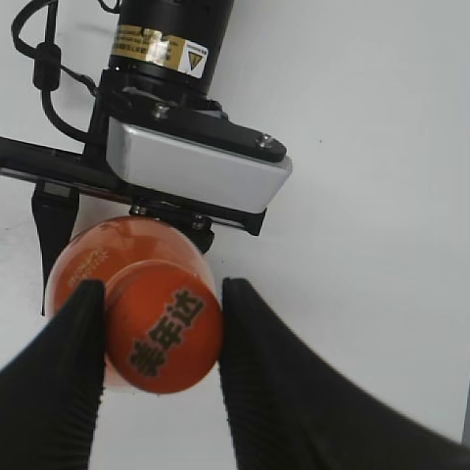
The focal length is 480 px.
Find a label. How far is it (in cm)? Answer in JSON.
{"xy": [138, 43], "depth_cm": 28.6}
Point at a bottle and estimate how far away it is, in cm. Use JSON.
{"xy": [164, 320], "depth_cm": 10.9}
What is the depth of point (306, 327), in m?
0.441
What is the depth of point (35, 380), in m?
0.077
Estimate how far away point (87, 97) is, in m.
0.390
